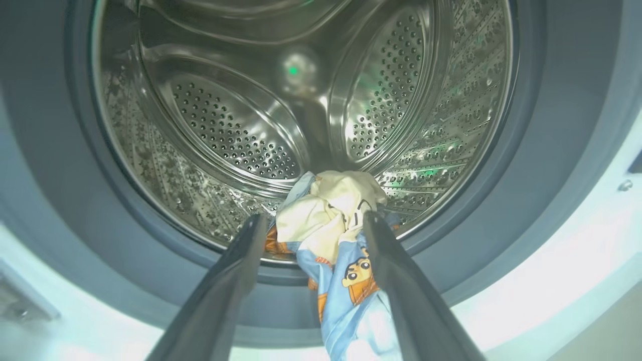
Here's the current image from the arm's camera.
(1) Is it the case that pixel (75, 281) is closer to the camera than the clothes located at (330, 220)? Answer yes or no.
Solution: yes
